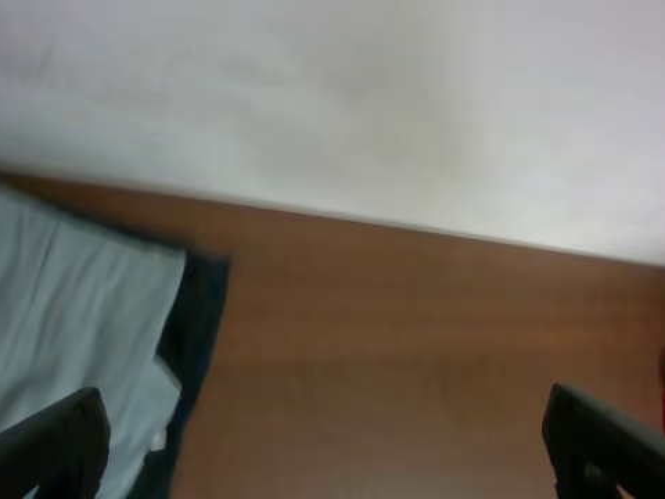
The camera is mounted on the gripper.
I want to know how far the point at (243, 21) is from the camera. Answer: Somewhere near 23.5 cm.
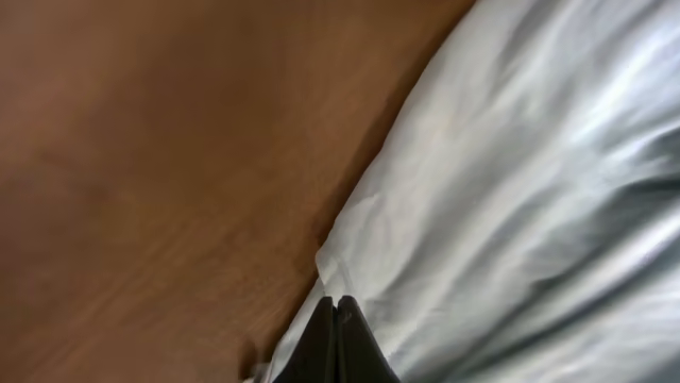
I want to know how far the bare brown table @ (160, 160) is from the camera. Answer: Somewhere near 20.2 cm.
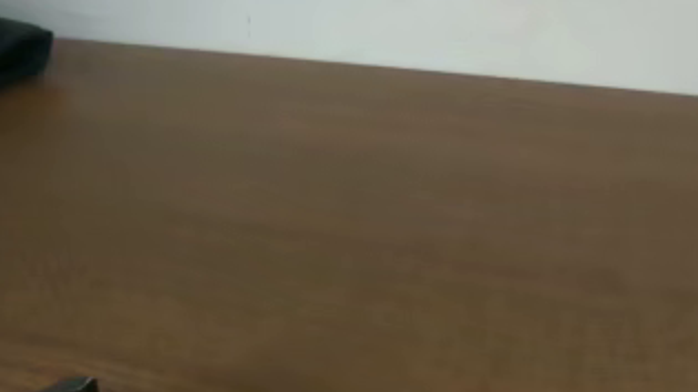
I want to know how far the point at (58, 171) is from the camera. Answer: Somewhere near 51.9 cm.
